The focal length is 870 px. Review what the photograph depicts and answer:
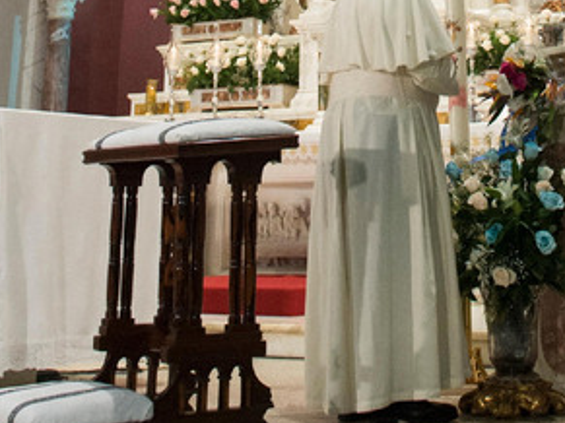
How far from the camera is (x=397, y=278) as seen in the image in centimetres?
280

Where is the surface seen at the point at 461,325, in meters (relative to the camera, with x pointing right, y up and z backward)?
(0.59, -0.38, -2.87)

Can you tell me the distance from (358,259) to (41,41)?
838 centimetres

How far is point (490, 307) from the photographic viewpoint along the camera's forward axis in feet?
9.99

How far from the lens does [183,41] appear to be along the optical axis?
8305 millimetres

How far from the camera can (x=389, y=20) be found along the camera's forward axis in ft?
9.25

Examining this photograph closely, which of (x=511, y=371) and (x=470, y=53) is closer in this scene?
(x=511, y=371)

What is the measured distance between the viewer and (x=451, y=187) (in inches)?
129

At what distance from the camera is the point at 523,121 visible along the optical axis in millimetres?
3158

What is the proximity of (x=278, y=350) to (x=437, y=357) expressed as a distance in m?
2.06

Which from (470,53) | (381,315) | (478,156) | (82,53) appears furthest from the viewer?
(82,53)

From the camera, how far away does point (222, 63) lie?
7.43 m

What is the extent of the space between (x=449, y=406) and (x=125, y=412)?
1110 millimetres

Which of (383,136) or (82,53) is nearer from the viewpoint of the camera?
(383,136)

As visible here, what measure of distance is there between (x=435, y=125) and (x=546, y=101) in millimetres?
496

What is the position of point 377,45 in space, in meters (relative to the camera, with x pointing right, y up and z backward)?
(0.31, 0.55, -2.84)

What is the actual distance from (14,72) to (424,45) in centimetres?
784

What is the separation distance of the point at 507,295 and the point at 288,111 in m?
4.35

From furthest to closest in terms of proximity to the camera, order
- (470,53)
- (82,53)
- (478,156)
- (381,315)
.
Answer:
1. (82,53)
2. (470,53)
3. (478,156)
4. (381,315)

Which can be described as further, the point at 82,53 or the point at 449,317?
the point at 82,53

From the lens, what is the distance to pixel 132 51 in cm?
1134

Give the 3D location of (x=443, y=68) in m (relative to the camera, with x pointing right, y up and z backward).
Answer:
(0.54, 0.48, -2.86)

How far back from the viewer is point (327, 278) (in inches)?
113
